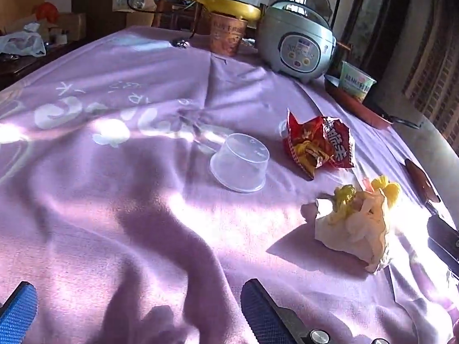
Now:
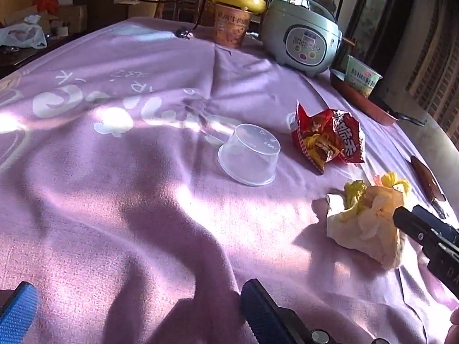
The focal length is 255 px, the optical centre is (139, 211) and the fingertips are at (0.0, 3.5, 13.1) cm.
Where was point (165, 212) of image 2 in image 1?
[159, 217]
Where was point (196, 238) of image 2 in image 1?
[187, 241]
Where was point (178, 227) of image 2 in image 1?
[171, 231]
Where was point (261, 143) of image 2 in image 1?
[251, 152]
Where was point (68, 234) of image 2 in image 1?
[69, 238]
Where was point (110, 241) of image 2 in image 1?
[109, 244]
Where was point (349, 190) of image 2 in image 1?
[338, 195]
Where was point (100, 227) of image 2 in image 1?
[99, 232]
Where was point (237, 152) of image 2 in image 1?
[228, 161]
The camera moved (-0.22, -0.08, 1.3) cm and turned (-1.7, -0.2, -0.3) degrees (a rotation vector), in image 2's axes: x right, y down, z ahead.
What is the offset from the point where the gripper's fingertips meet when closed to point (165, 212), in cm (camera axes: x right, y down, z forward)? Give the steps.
In image 1: (159, 217)
Lens distortion: small
With the camera's turn undone = (159, 217) rotated by (1.7, 0.2, 0.3) degrees = (160, 210)
Shift in x = 160 - 165 = -5 px, too small to triangulate
Estimated depth ≈ 15.7 cm
Right of the camera = (x - centre x) · depth / focal length = (165 - 139) · 15.7 / 255 = 1.6 cm
Down from the camera = (y - centre y) · depth / focal length = (212 - 211) · 15.7 / 255 = 0.1 cm
Offset = (right, down, depth) - fingertips = (1.6, 0.1, 15.7) - (0.0, 3.5, 13.1) = (1.6, -3.4, 2.6) cm
Is that point where the fingertips would close? no
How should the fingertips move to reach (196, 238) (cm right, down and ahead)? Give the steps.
In image 1: (187, 241)
Lens distortion: small
With the camera's turn undone = (187, 241) rotated by (1.7, 0.2, 0.3) degrees = (188, 234)
Shift in x = 188 - 196 = -8 px, too small to triangulate
Estimated depth ≈ 13.7 cm
Right of the camera = (x - centre x) · depth / focal length = (196 - 139) · 13.7 / 255 = 3.1 cm
Down from the camera = (y - centre y) · depth / focal length = (238 - 211) · 13.7 / 255 = 1.5 cm
Offset = (right, down, depth) - fingertips = (3.1, 1.5, 13.7) - (0.0, 3.5, 13.1) = (3.1, -2.0, 0.6) cm
Is that point where the fingertips would close? maybe
